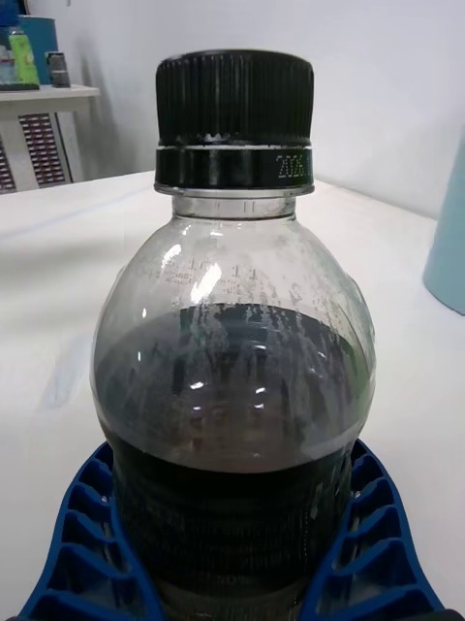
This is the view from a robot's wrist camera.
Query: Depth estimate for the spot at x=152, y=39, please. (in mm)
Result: 1065 millimetres
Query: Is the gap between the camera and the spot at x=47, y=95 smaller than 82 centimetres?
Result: No
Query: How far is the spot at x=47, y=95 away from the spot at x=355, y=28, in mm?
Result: 963 millimetres
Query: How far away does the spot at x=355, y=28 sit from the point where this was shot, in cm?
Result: 53 centimetres
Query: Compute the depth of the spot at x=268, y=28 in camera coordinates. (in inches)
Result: 26 inches
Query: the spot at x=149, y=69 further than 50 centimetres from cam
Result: Yes
